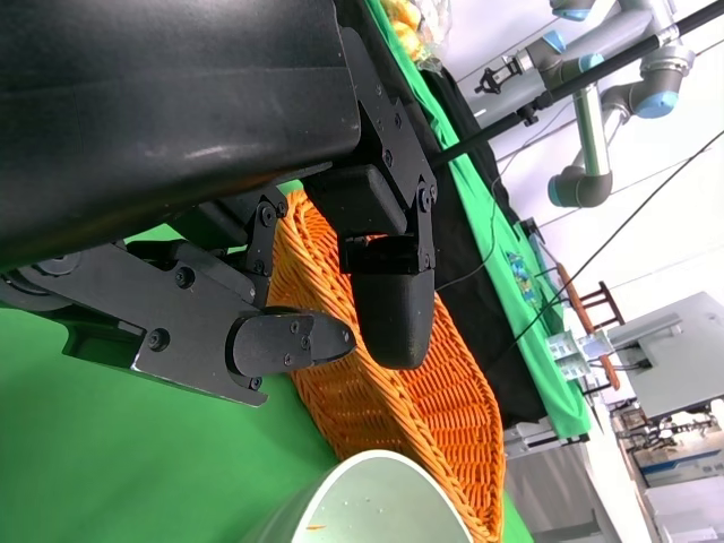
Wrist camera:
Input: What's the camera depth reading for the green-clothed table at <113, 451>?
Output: 20.9 cm
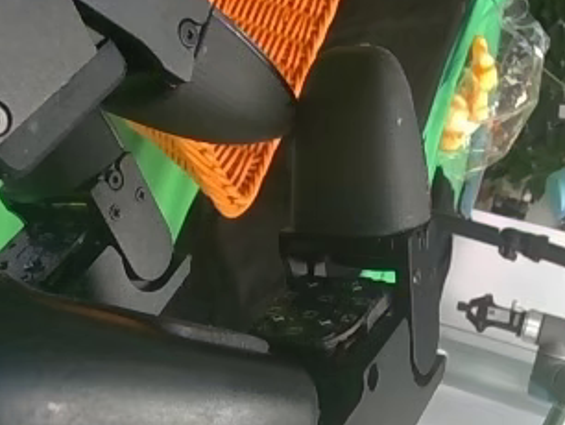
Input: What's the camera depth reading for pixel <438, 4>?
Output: 112.6 cm
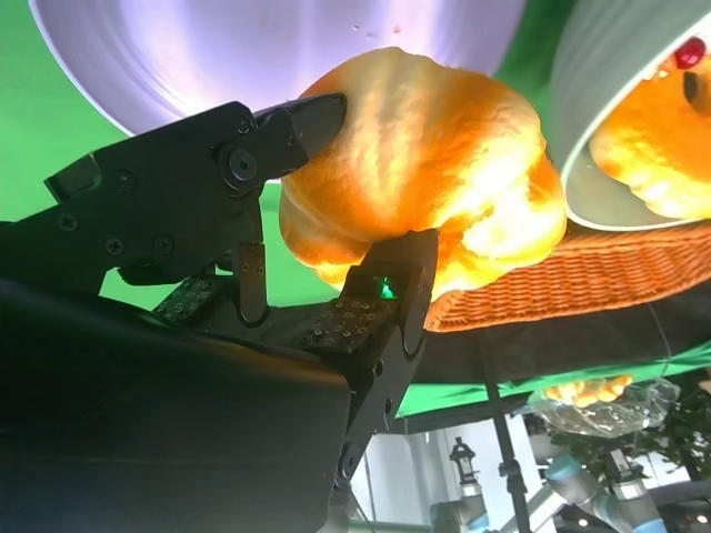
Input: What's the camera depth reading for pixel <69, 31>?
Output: 15.5 cm
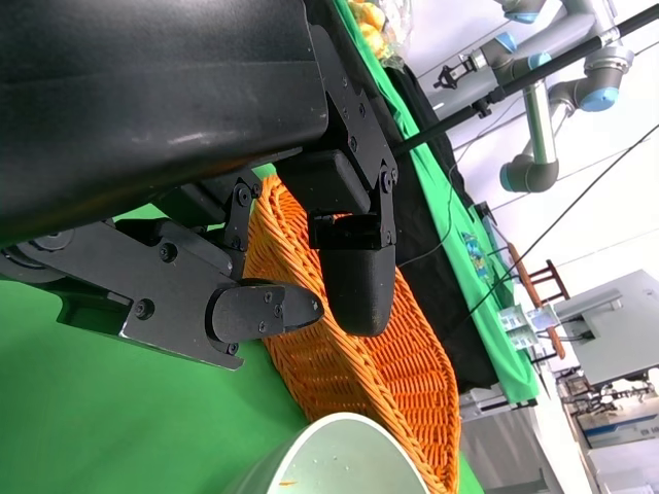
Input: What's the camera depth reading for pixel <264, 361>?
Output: 33.2 cm
